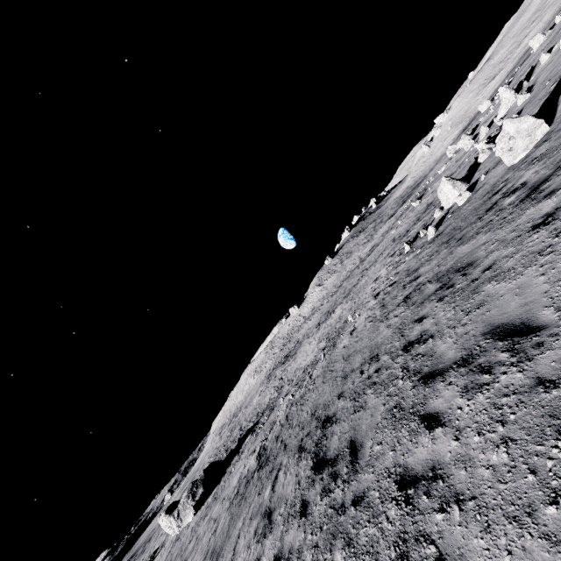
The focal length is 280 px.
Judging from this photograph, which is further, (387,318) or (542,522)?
(387,318)

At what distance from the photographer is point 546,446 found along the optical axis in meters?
2.86

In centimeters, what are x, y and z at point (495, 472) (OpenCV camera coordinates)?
(241, 215, 314)

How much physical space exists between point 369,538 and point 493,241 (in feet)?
23.9

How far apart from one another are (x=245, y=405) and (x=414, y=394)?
62.2 m

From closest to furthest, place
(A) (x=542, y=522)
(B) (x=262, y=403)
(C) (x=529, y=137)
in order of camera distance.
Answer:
(A) (x=542, y=522), (C) (x=529, y=137), (B) (x=262, y=403)

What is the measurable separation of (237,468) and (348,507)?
2066 centimetres

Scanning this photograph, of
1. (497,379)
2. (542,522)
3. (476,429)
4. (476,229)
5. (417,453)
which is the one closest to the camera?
(542,522)

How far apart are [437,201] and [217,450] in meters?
50.8

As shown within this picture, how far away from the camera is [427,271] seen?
1124 cm

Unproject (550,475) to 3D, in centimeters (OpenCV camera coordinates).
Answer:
(255, 185, 266)

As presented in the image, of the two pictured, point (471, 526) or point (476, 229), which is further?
point (476, 229)

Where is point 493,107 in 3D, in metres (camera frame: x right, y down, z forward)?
(21.79, -17.68, 28.64)

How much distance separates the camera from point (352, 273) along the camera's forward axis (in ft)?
163

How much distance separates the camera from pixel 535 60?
75.4 ft

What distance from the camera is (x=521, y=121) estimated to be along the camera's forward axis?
1034cm

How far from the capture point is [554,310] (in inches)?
157

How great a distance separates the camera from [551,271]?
459 centimetres

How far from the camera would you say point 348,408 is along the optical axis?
8.65 m

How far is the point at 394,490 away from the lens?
437cm

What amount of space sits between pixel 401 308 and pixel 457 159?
24923 mm

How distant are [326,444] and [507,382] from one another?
577 cm
